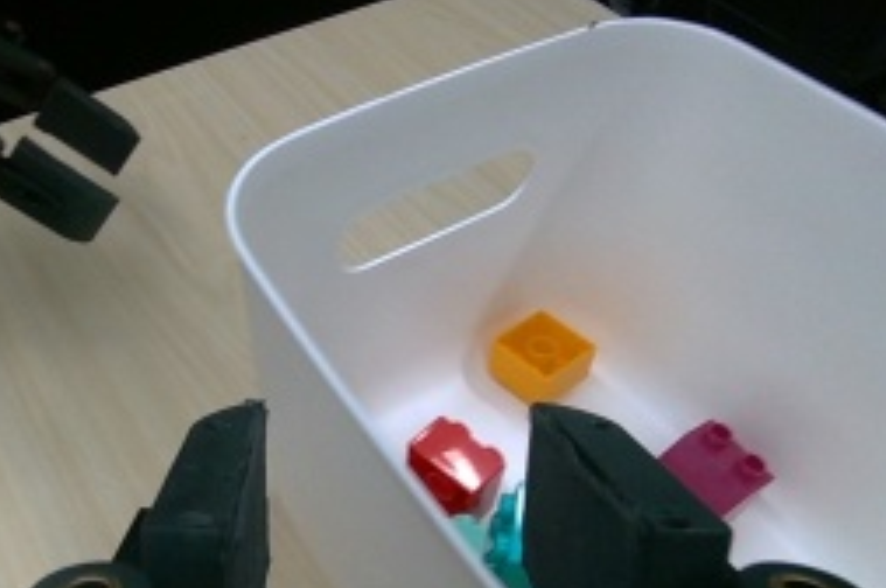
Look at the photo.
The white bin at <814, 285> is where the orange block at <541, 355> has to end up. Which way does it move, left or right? Right
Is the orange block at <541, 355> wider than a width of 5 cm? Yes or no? No
